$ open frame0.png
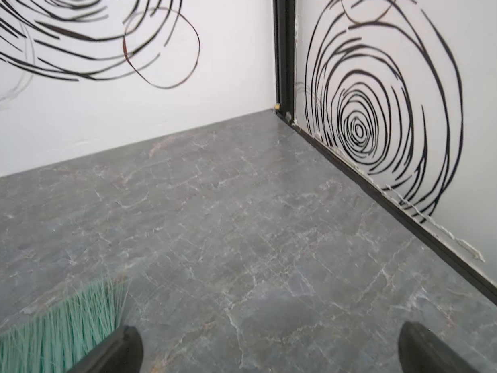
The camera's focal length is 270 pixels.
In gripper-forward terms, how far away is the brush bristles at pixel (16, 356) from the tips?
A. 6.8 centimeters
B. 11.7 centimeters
A. 6.8 centimeters
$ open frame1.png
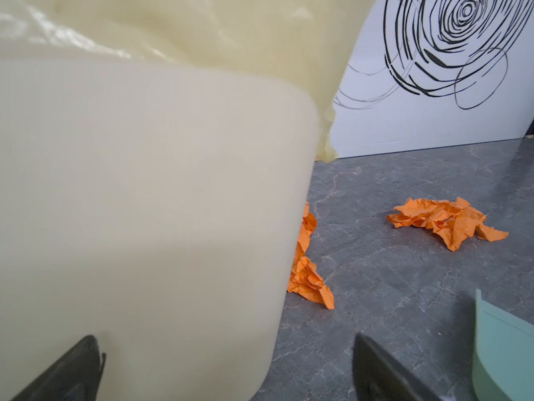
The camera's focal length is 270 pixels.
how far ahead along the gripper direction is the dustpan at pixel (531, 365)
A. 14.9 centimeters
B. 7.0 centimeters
B. 7.0 centimeters
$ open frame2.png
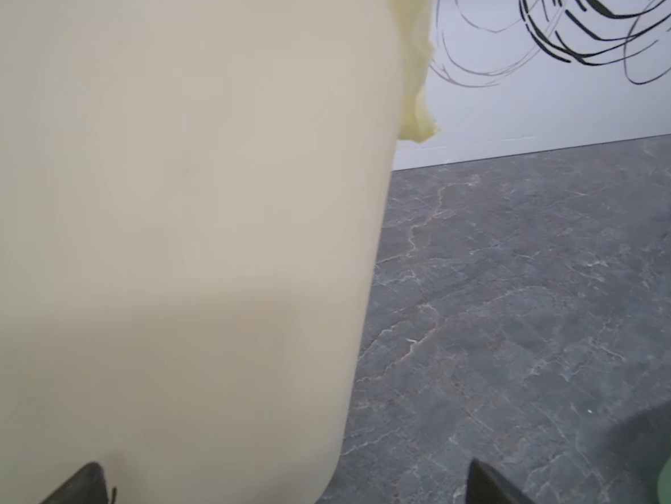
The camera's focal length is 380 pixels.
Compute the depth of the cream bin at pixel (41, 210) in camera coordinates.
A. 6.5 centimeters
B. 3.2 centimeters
A. 6.5 centimeters
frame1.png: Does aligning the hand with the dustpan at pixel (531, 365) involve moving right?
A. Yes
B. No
A. Yes
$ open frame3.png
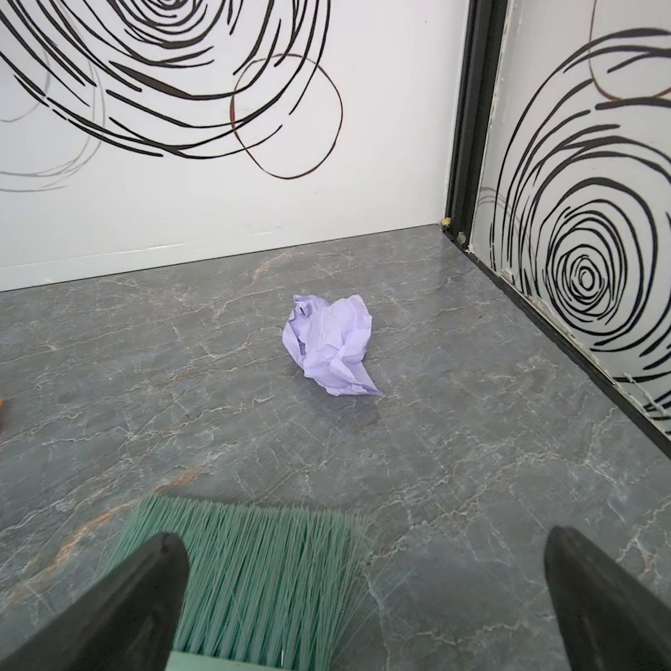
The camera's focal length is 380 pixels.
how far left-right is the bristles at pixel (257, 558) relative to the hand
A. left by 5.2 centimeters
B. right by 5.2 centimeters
A. left by 5.2 centimeters
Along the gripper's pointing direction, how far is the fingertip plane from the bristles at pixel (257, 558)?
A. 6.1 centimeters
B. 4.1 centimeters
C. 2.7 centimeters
A. 6.1 centimeters
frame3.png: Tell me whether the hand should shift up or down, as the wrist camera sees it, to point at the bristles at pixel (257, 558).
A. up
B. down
B. down
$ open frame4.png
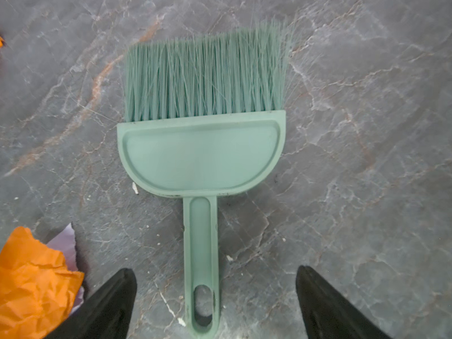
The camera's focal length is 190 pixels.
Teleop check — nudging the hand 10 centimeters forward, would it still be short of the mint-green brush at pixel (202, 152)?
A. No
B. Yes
A. No
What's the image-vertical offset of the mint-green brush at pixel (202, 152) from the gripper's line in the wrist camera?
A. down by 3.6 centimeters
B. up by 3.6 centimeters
B. up by 3.6 centimeters
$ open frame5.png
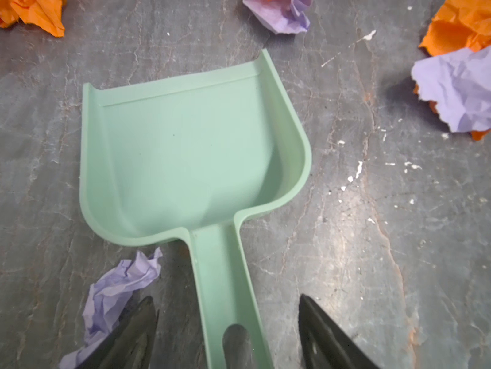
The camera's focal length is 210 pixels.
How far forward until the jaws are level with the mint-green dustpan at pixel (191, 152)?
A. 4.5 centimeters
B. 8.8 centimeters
B. 8.8 centimeters
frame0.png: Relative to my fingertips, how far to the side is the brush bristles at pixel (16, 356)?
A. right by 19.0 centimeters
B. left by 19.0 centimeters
B. left by 19.0 centimeters
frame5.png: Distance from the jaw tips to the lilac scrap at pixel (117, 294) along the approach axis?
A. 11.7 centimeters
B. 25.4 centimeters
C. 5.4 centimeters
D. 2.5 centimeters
D. 2.5 centimeters
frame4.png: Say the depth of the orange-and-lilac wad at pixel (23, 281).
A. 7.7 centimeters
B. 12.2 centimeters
B. 12.2 centimeters
